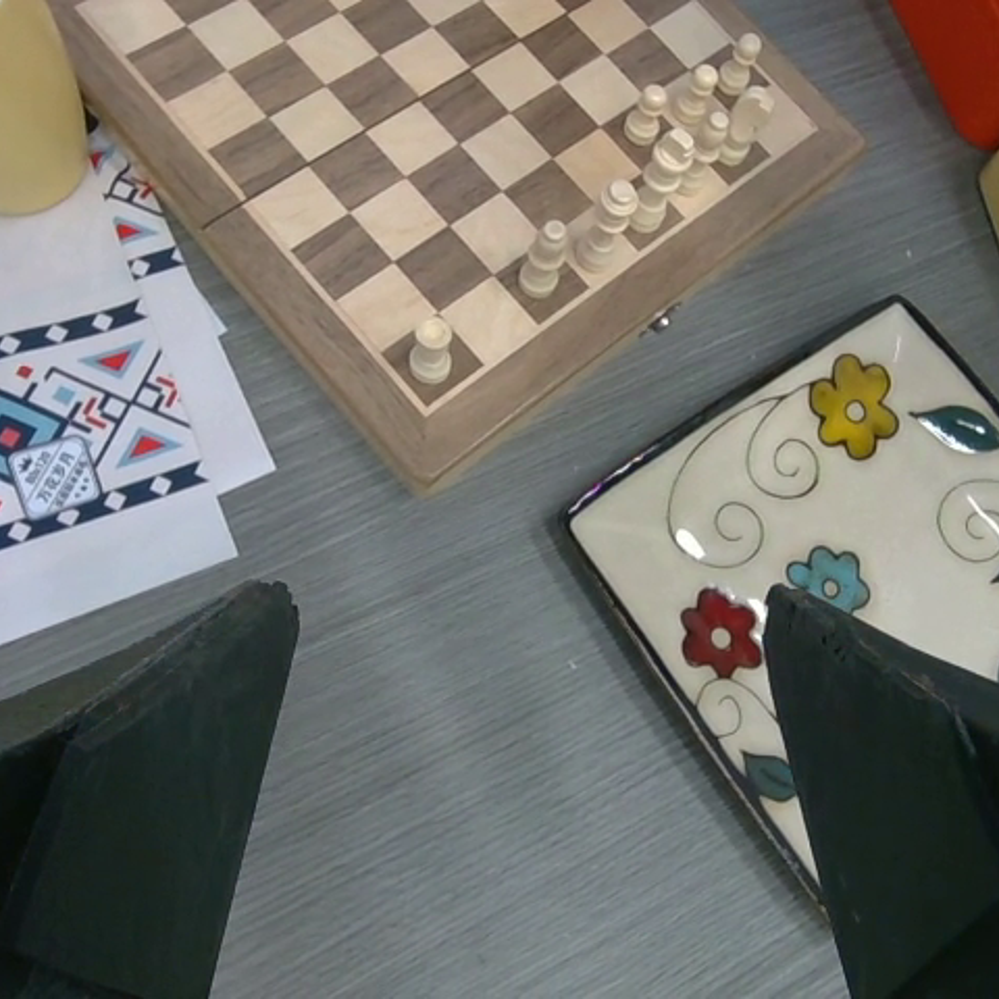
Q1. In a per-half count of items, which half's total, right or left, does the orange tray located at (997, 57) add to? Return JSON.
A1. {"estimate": "right"}

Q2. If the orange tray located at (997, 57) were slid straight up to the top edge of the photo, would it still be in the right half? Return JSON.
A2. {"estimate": "yes"}

